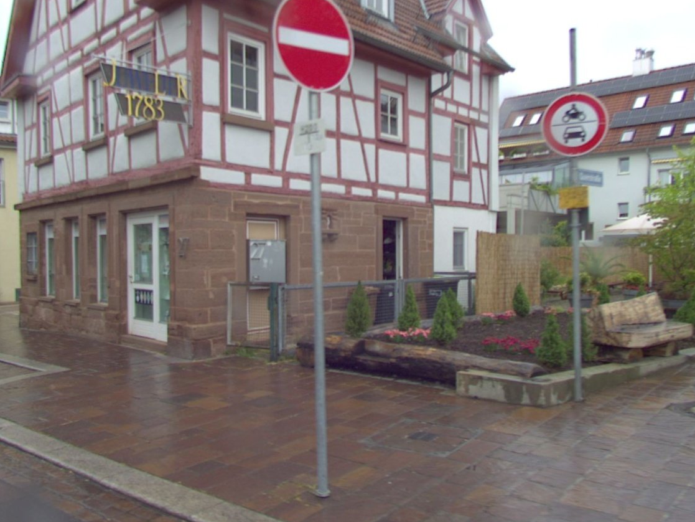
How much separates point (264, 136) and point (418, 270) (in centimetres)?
490

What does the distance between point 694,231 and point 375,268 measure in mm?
7910

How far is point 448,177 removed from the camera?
16876mm

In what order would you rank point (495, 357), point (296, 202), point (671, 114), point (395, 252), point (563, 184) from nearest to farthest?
1. point (671, 114)
2. point (495, 357)
3. point (296, 202)
4. point (395, 252)
5. point (563, 184)

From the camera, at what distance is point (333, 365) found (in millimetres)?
8577

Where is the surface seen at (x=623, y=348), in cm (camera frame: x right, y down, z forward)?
(321, 100, 754)

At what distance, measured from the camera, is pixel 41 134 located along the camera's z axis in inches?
555

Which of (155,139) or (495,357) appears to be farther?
(155,139)

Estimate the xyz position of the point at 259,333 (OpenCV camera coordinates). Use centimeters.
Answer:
(-149, 119, 1037)

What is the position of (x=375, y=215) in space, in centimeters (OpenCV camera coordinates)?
(54, -89, 1247)

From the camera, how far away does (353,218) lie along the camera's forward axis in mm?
11993

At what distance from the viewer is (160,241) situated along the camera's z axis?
10314mm

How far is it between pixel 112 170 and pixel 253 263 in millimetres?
3401

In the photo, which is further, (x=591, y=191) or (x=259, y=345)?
(x=591, y=191)

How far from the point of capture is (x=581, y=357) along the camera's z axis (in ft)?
24.5

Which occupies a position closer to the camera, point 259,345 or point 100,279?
point 259,345

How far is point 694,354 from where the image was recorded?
27.2 feet

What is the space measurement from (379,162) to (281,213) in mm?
2959

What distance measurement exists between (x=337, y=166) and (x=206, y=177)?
3103 millimetres

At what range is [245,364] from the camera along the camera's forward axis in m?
9.33

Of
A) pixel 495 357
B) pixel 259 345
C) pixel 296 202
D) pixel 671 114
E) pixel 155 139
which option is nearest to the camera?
pixel 671 114

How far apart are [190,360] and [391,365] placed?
327cm

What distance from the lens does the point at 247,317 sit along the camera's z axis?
10120mm
